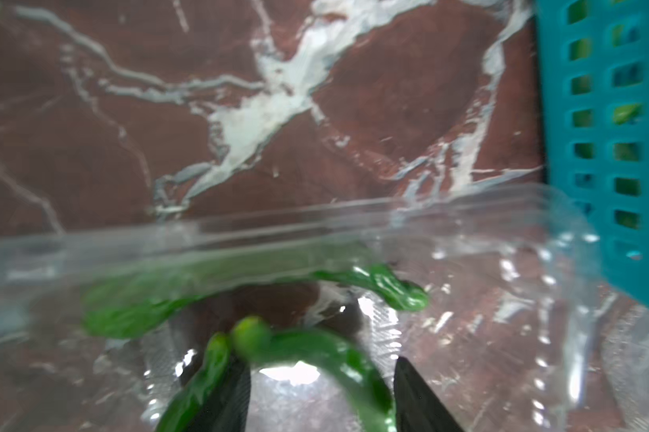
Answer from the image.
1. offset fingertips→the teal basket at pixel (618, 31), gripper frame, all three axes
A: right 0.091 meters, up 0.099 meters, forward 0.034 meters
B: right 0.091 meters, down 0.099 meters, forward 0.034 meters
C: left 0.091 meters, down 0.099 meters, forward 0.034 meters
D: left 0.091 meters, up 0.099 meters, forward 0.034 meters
A
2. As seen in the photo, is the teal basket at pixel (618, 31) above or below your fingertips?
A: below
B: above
B
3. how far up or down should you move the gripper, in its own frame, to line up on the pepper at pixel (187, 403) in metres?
down 0.003 meters
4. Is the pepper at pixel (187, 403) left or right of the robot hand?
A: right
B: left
B
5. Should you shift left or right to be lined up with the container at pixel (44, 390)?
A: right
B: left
B
